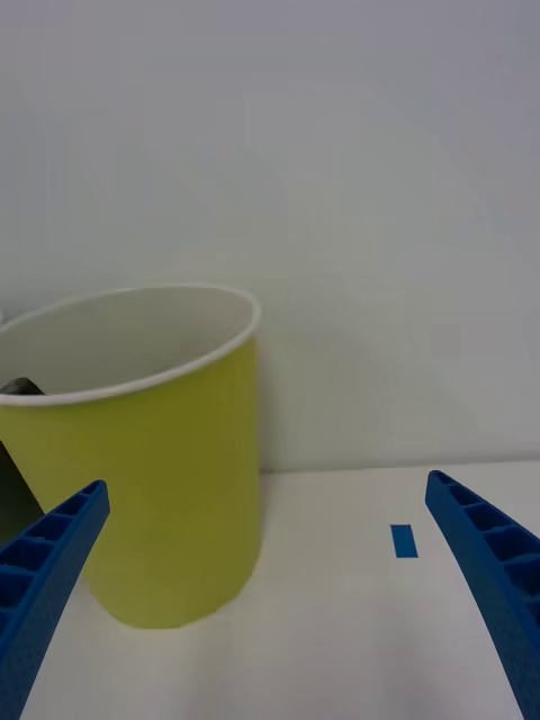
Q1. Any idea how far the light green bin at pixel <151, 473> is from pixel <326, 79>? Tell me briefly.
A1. 31.1 centimetres

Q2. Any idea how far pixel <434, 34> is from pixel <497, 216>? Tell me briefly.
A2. 14.5 centimetres

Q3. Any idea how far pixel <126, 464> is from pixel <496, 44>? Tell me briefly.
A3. 38.5 centimetres

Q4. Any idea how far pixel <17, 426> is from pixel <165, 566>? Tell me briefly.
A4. 14.5 centimetres

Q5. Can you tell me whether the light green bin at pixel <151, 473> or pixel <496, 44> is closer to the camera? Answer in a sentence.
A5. The light green bin at pixel <151, 473> is closer to the camera.

